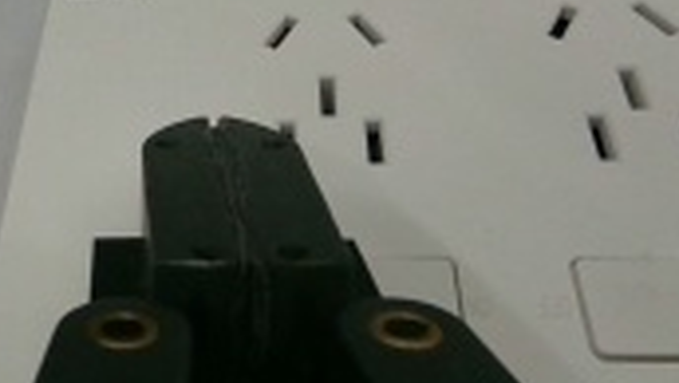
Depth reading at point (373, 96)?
Maybe 13.5 cm.
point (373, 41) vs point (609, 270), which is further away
Point (373, 41) is the more distant one.
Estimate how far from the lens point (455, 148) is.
The depth is 12.9 cm.
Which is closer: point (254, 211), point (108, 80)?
Going with point (254, 211).
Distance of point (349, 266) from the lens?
Estimated at 8.0 cm.
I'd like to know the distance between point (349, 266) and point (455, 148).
It's about 5.4 cm.
